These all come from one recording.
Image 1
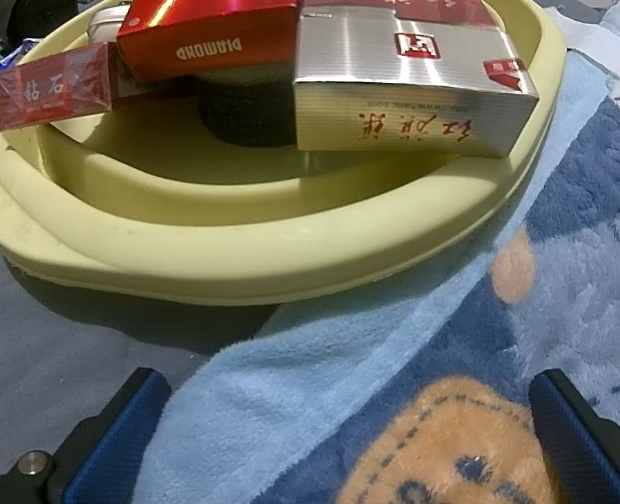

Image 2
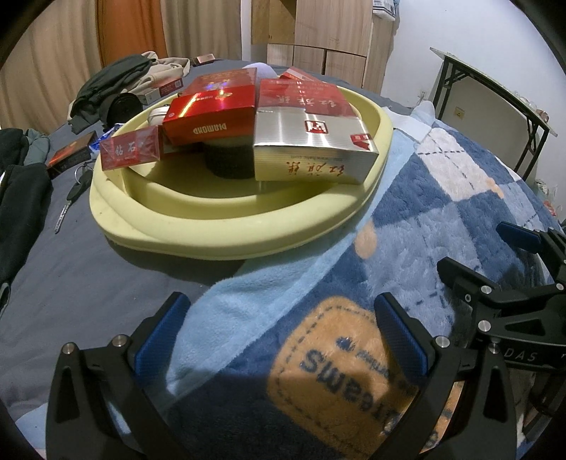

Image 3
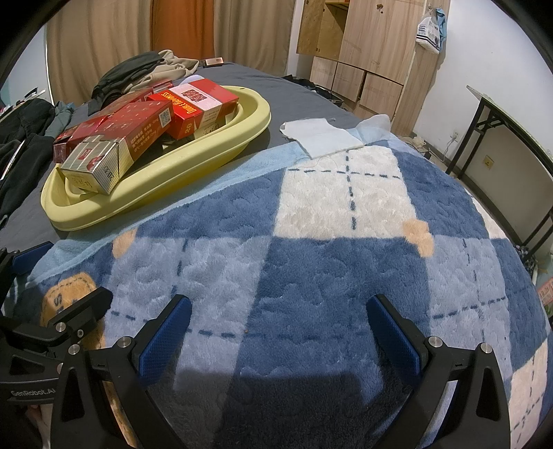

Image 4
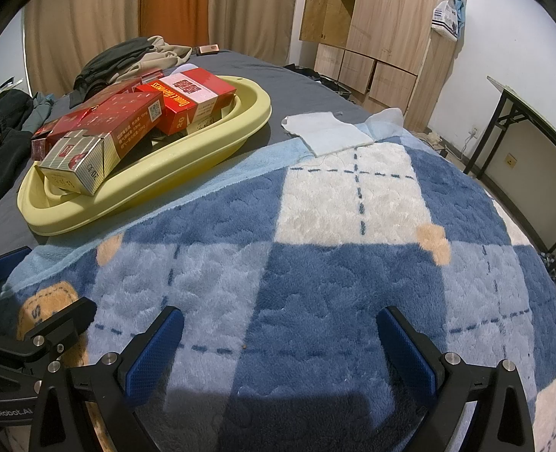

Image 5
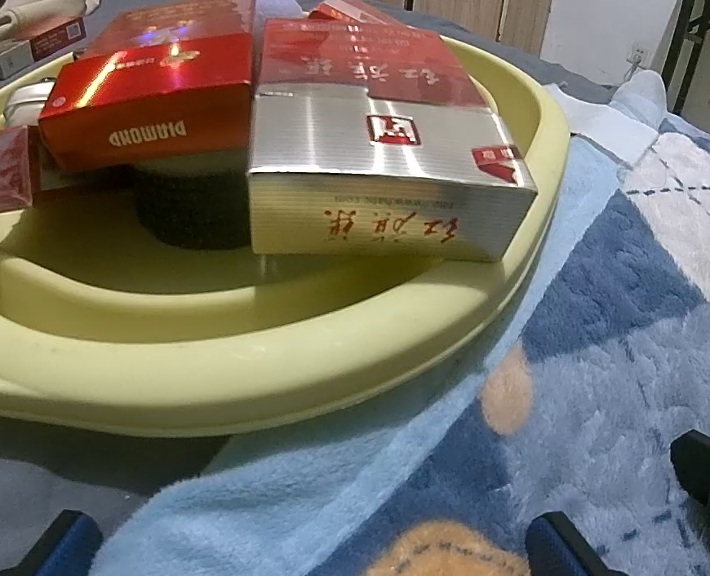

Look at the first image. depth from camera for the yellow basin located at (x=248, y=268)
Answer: About 0.093 m
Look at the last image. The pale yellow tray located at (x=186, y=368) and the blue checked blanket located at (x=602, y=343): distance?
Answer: About 0.122 m
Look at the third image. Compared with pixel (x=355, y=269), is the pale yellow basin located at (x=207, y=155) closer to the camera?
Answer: No
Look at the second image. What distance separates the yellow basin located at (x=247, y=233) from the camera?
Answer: About 0.092 m
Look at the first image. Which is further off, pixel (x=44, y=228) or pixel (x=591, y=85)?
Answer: Pixel (x=591, y=85)
